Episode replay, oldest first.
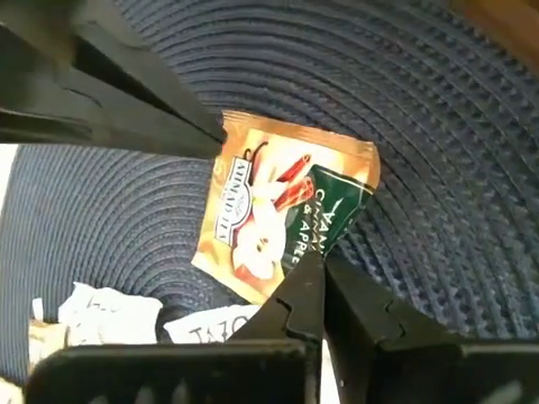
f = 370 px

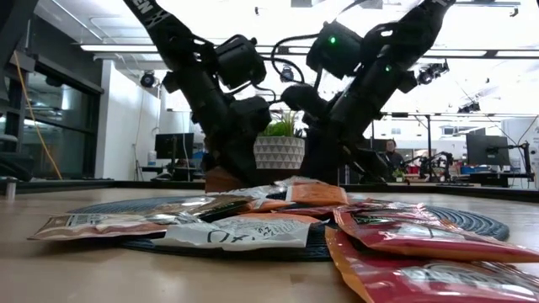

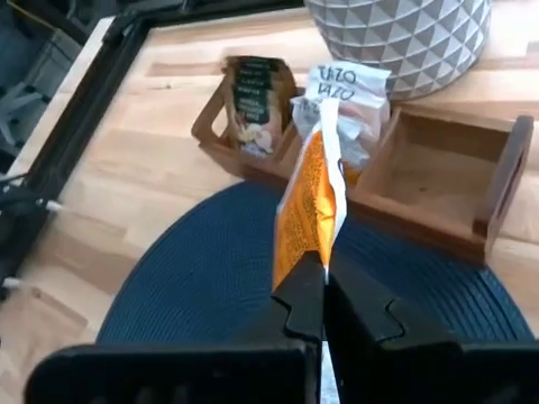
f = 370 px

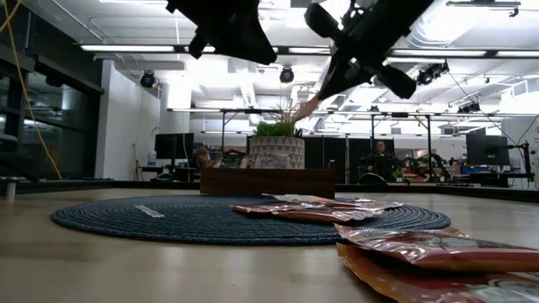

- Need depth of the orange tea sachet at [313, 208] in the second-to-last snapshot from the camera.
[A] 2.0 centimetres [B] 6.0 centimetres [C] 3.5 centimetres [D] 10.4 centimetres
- [D]
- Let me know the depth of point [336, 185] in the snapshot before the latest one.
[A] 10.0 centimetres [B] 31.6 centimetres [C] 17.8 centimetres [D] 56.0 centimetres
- [A]
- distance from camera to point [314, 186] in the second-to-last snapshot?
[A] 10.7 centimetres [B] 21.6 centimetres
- [A]
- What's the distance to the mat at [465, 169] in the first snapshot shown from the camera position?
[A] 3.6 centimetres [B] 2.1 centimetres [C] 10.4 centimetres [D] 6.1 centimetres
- [C]
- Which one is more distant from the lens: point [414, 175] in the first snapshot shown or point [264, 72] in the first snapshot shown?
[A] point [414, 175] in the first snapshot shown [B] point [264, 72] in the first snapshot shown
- [B]
